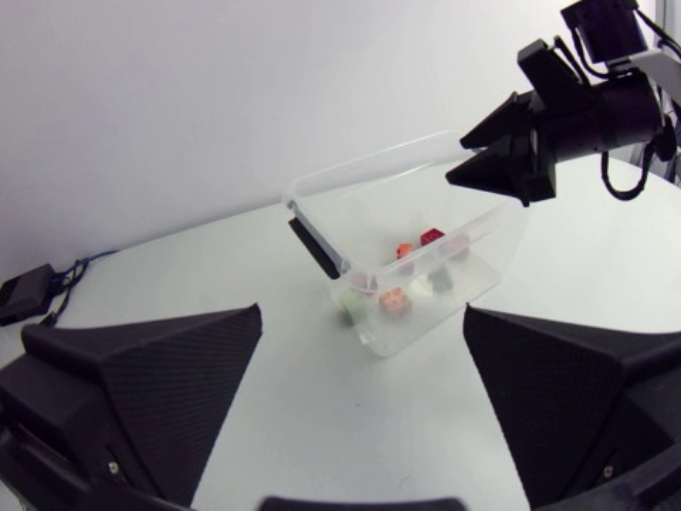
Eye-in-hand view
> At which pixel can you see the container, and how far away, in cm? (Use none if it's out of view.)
(x=373, y=161), 39.5 cm
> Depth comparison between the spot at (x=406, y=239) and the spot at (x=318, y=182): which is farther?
the spot at (x=406, y=239)
